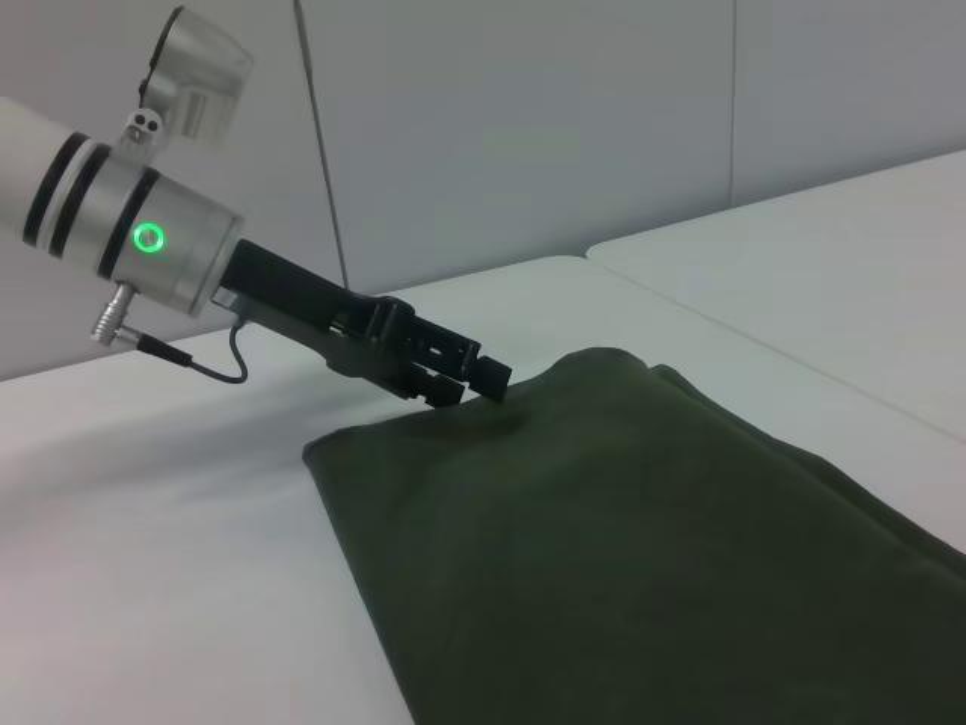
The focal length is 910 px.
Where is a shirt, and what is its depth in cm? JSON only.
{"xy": [634, 559], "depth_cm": 40.3}
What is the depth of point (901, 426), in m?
0.489
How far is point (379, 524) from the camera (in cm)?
44.0
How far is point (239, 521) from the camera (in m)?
0.469
